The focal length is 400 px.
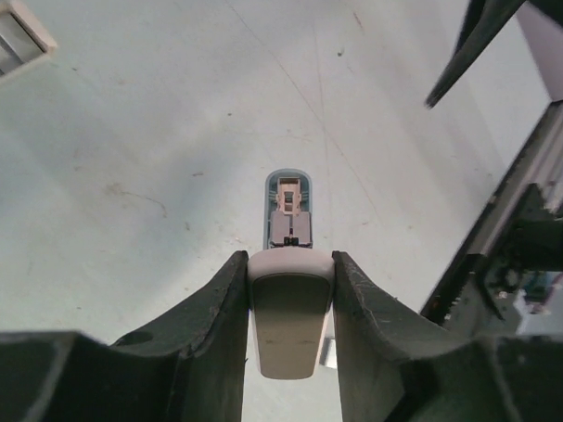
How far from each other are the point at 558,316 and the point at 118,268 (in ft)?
1.974

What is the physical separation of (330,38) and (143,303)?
0.276 meters

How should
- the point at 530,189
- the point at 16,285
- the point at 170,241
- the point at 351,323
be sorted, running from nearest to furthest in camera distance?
the point at 351,323 < the point at 16,285 < the point at 170,241 < the point at 530,189

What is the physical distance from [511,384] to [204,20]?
1.036ft

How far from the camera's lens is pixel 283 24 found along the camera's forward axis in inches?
13.16

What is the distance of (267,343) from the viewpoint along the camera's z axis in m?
0.151

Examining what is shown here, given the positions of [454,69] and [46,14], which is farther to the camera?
[46,14]

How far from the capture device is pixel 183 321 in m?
0.083

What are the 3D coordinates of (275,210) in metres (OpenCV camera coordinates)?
(-0.002, 0.000, 0.144)

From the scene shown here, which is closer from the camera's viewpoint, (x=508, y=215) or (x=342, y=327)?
(x=342, y=327)

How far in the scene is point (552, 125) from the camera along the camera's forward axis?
1.952 feet

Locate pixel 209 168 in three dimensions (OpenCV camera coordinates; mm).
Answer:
(-52, -31, 288)

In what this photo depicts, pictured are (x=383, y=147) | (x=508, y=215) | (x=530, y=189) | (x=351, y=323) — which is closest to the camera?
(x=351, y=323)

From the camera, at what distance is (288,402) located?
12.12 inches

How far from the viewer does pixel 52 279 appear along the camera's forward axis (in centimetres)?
23.1

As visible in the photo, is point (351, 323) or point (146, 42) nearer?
point (351, 323)

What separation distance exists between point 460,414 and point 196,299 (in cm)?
7.1

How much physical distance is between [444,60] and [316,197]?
0.260m

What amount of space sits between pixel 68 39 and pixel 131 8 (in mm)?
48

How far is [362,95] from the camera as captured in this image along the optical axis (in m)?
0.379

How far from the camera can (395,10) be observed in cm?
41.7

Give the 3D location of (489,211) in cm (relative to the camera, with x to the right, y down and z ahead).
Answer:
(25.8, 0.0, 48.3)

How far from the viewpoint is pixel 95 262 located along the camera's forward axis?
0.243 metres
